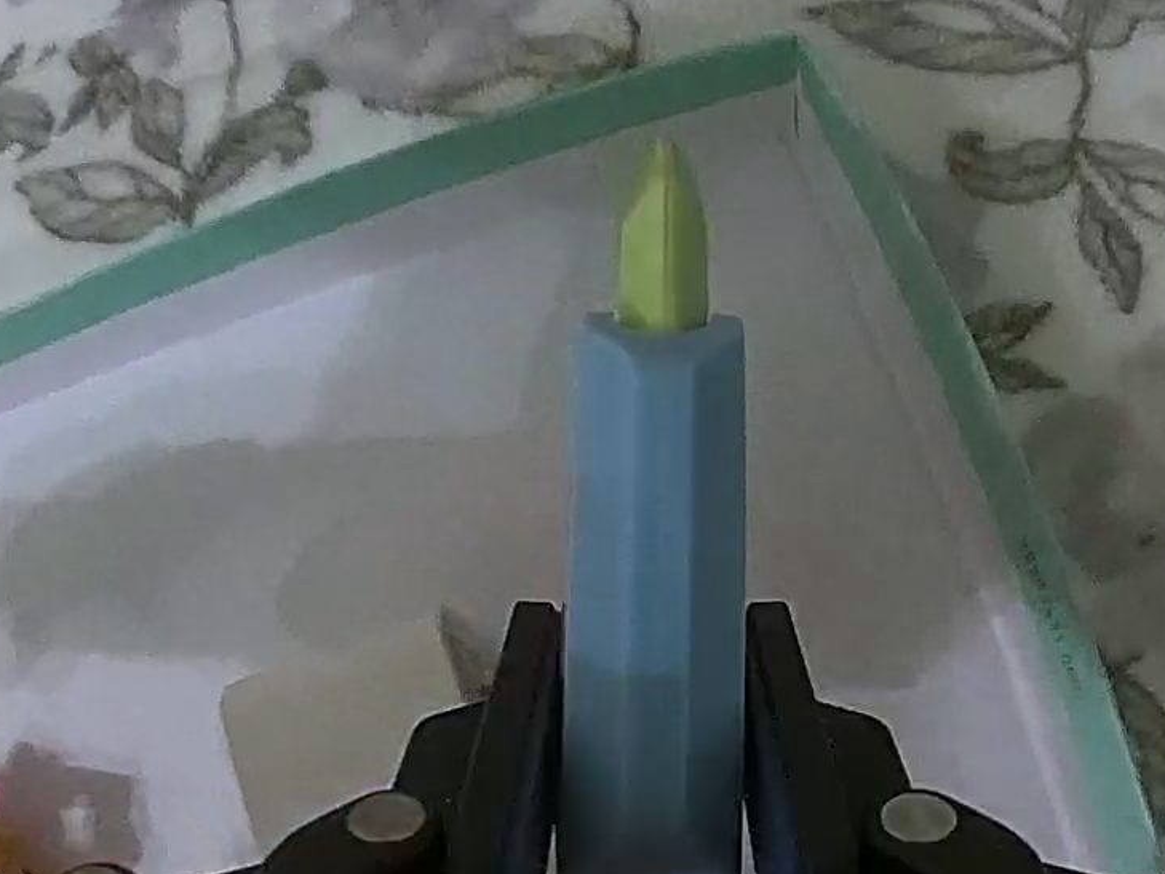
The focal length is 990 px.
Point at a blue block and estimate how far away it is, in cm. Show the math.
Pixel: (649, 793)
Edge pixels: (567, 614), (741, 617)
Apparent size = sqrt((741 - 567)**2 + (617 - 614)**2) = 174 px
Actual size ~ 1.7 cm
Distance from the camera = focal length * actual size / apparent size = 990 * 1.7 / 174 = 9.7 cm
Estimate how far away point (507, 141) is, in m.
0.186
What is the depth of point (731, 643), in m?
0.096
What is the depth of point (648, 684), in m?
0.093
